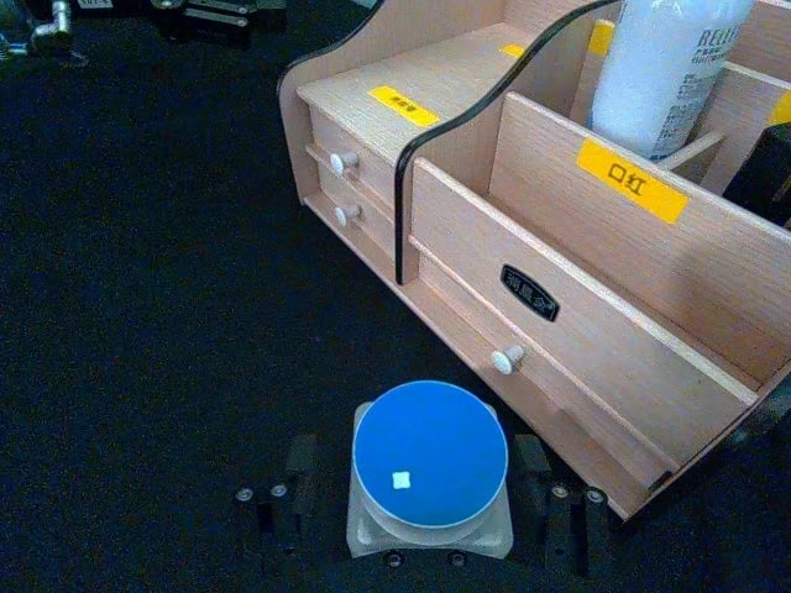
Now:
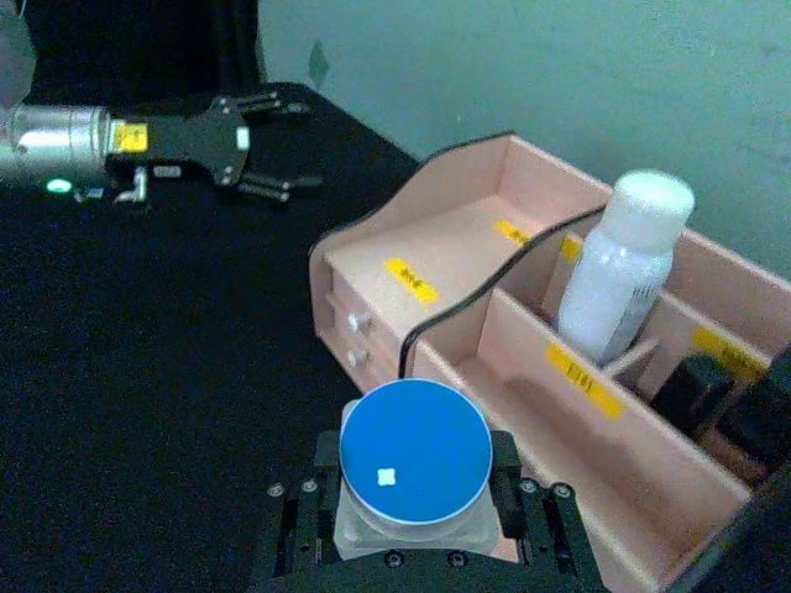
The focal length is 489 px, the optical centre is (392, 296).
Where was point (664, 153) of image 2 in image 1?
out of view
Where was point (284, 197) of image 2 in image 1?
[242, 22]
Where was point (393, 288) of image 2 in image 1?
[382, 115]
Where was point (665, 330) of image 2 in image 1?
[732, 118]
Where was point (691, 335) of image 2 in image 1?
[770, 110]
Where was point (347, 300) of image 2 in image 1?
[330, 142]
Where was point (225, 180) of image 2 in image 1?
[166, 3]
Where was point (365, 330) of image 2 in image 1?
[353, 175]
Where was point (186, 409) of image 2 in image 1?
[152, 289]
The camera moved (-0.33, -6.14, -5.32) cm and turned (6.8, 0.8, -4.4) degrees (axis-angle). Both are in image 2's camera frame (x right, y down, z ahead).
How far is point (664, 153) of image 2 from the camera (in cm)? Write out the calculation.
In image 1: out of view, so can't triangulate
Estimated depth ~ 38.9 cm
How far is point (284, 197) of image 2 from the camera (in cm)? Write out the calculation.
In image 1: (242, 22)
Lens distortion: small
With the camera's turn undone = (242, 22) rotated by (-6.8, -0.8, 4.4) degrees = (262, 83)
Shift in y = 83 - 197 = -114 px
Pixels from centre = 83 - 296 = -213 px
Depth = (focal length * move down - pixels from centre * move ahead) / shift = (489 * (-6.14) - (-213) * (-5.32)) / (-114) = (-3002.46 - 1133.16) / (-114) = -4135.62 / (-114) = 36.3 cm
